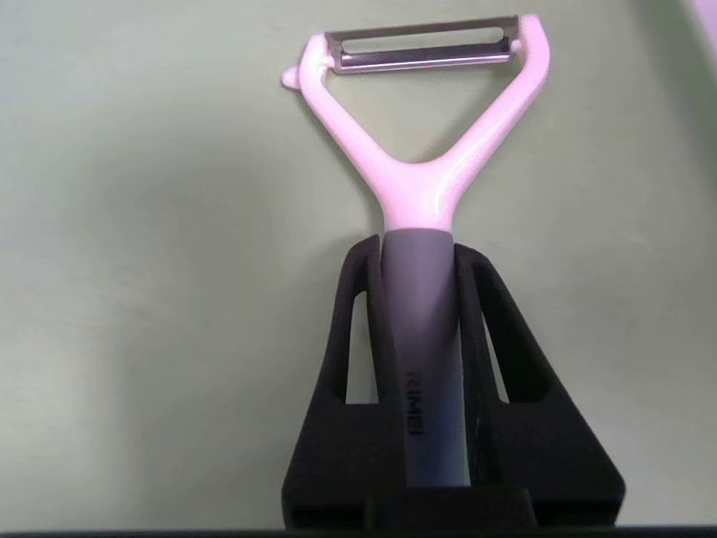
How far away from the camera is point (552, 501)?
6.3 centimetres

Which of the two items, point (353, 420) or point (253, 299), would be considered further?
point (253, 299)

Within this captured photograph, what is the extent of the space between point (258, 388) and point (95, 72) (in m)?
0.106

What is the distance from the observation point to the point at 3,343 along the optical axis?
0.457ft

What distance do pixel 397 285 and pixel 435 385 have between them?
0.025 metres

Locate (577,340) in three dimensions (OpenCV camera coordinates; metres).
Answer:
(0.058, 0.019, 0.125)

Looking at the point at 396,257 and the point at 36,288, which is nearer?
the point at 396,257

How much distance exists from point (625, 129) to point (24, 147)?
0.175 meters

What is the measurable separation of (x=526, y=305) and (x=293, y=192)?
72mm

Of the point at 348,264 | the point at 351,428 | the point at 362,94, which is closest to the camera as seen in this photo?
the point at 351,428

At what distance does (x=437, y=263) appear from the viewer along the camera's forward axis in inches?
4.48

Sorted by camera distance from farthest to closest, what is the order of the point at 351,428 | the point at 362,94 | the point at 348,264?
the point at 362,94 → the point at 348,264 → the point at 351,428

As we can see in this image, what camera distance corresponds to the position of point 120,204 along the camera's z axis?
0.463 ft

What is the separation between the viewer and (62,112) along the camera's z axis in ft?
0.481

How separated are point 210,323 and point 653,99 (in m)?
0.139

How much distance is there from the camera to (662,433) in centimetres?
12.0

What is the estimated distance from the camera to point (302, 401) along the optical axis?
129 mm

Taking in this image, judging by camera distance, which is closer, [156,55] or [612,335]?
[612,335]

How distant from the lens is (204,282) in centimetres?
13.6

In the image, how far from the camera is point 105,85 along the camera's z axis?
0.147 meters

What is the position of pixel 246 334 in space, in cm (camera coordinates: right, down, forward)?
(-3.0, 1.8, 13.3)

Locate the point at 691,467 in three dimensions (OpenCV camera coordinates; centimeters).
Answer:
(8.6, 5.1, 11.8)

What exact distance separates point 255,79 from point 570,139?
92 mm
